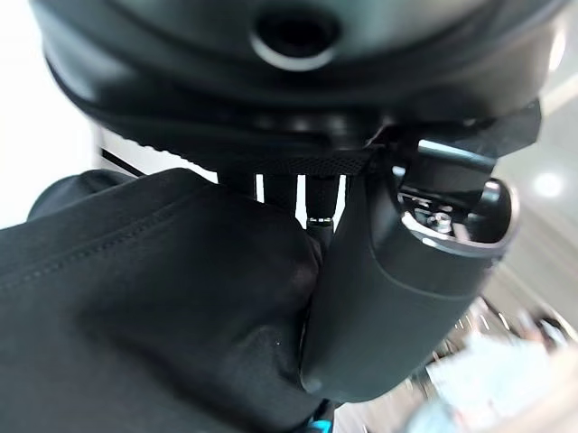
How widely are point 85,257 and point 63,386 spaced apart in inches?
1.49

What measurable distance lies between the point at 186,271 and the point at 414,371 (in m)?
0.08

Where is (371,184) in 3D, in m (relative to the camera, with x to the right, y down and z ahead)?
(0.016, -0.010, 0.064)

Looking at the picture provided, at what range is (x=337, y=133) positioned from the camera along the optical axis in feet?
0.19

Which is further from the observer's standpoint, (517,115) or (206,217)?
(206,217)

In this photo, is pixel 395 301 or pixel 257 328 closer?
pixel 395 301

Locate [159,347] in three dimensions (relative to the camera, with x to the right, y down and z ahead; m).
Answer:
(-0.044, 0.038, 0.085)

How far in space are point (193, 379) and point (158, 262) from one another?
4.0 centimetres

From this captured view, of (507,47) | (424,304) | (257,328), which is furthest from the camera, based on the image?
(257,328)

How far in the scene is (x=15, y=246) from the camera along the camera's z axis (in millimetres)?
88

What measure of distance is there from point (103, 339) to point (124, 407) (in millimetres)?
20

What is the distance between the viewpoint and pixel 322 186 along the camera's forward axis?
0.12 meters

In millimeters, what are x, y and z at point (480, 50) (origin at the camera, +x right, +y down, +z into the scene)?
(28, -28, 43)

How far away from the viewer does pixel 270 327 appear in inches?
3.81

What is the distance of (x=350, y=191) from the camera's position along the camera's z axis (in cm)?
7.2

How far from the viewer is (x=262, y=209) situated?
118 mm

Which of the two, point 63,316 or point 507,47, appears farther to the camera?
point 63,316

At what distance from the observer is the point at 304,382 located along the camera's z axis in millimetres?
97

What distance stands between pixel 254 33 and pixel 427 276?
58 millimetres

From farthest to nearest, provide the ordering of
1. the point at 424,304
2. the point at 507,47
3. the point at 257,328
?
the point at 257,328, the point at 424,304, the point at 507,47

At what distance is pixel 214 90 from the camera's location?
0.162 ft

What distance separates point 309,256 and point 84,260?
7.8 centimetres

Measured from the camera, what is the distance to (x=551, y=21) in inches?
1.57
